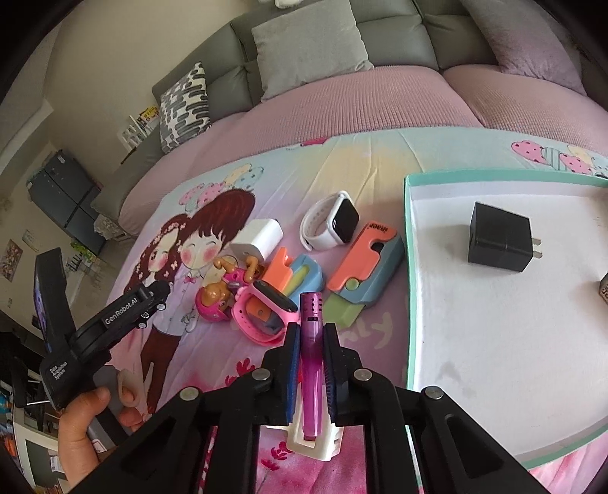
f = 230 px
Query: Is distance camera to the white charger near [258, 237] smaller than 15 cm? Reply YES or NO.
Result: NO
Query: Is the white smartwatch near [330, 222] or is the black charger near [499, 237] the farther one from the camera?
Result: white smartwatch
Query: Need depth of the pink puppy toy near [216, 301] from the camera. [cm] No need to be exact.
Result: 21
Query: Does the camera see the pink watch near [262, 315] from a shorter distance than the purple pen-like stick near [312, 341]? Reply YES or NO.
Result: NO
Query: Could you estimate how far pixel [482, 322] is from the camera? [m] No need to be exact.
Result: 0.13
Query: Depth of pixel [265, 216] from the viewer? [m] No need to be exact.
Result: 0.28
